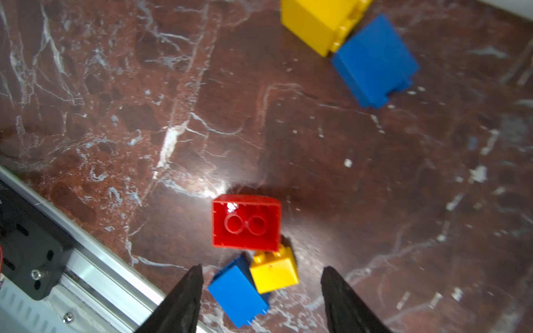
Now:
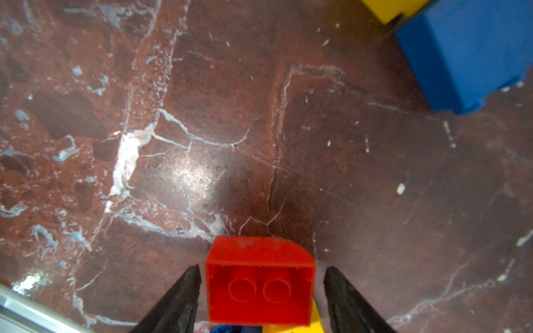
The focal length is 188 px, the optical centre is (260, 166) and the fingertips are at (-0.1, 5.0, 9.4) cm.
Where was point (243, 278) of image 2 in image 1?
[234, 214]
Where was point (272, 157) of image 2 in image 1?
[258, 141]
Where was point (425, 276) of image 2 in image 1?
[376, 234]
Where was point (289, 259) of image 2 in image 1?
[263, 201]
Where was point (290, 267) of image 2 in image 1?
[263, 205]
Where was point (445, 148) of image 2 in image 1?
[376, 133]
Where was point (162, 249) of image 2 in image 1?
[186, 206]
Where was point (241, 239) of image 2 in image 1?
[237, 196]
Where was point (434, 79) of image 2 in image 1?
[354, 87]
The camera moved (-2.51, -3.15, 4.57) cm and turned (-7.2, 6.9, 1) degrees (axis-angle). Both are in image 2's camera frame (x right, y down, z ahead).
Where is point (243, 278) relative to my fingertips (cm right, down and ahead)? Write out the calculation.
Same point in image 1: (234, 214)
Lens distortion: small
Without the rotation = (234, 214) rotated by (7.2, -6.9, -1) degrees = (212, 191)
Disparity in y = 191 - 278 = -87 px
Pixels from centre = 191 - 166 = 25 px
Depth = (focal length * move down - pixels from centre * move ahead) / disparity = (188 * (-3.15) - 25 * 4.57) / (-87) = (-592.2 - 114.25) / (-87) = -706.45 / (-87) = 8.1 cm
Right of the camera: about -0.7 cm
Down from the camera: about 4.5 cm
Offset = (right, down, depth) - fingertips = (-0.7, 4.5, 8.1) - (-0.1, 5.0, 9.4) = (-0.6, -0.5, -1.3) cm
If I closed now, would that point be between the fingertips? maybe
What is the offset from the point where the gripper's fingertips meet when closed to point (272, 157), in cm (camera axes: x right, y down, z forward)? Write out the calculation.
Same point in image 1: (258, 141)
Lens distortion: small
Without the rotation = (258, 141) rotated by (7.2, -6.9, -1) degrees = (234, 116)
Disparity in y = 116 - 157 = -41 px
Pixels from centre = 116 - 166 = -50 px
Depth = (focal length * move down - pixels from centre * move ahead) / disparity = (188 * (-3.15) - (-50) * 4.57) / (-41) = (-592.2 - (-228.5)) / (-41) = -363.7 / (-41) = 8.9 cm
Right of the camera = (x - centre x) * depth / focal length = (272 - 260) * 8.9 / 188 = 0.6 cm
Down from the camera = (y - centre y) * depth / focal length = (157 - 166) * 8.9 / 188 = -0.4 cm
Offset = (right, down, depth) - fingertips = (0.6, -0.4, 8.9) - (-0.1, 5.0, 9.4) = (0.7, -5.4, -0.5) cm
If I closed now, would that point be between the fingertips? no
